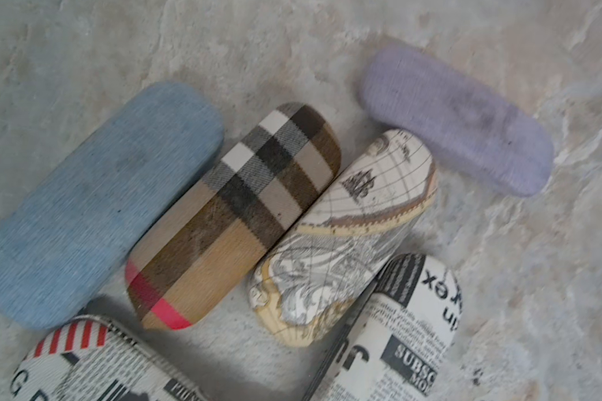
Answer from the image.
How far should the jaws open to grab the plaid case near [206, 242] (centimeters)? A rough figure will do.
6 centimeters
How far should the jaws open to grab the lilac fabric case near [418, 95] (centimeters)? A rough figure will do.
6 centimeters
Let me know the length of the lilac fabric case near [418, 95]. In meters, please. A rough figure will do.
0.16 meters
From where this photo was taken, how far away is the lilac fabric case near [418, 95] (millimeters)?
282 millimeters
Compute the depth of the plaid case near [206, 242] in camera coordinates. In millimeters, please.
223 millimeters
